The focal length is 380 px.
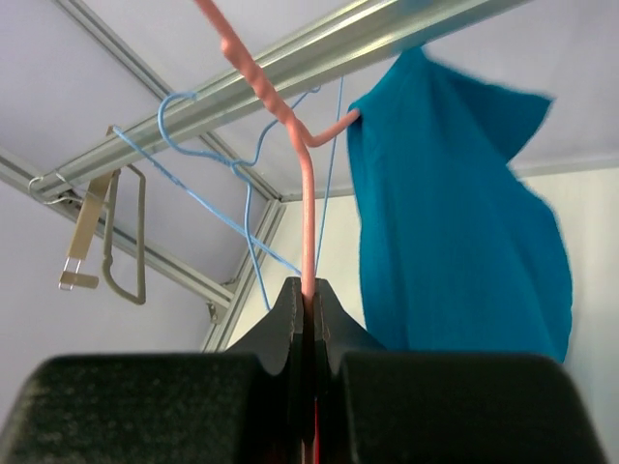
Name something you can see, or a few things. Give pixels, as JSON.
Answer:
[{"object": "t-shirt", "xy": [455, 242]}]

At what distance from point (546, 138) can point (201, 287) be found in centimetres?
73.3

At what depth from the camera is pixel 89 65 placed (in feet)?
2.457

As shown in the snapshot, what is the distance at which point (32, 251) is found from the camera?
658mm

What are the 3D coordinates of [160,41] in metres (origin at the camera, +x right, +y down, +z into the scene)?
(-0.303, -0.386, 0.741)

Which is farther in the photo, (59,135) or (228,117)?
(59,135)

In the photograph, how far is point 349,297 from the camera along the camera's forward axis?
75.6 cm

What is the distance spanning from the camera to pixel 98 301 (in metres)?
0.742

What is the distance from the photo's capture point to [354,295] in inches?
29.59

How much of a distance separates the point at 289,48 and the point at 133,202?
636 mm

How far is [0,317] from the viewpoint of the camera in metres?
0.629

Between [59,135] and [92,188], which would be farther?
[59,135]

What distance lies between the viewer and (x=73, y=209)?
0.655m

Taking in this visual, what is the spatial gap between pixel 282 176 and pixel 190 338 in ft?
1.558

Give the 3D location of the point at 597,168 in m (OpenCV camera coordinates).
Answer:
(0.462, -0.110, 0.609)

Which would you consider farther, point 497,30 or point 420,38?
point 497,30

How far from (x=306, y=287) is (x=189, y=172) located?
0.861 m

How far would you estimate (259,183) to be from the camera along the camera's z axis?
3.517ft
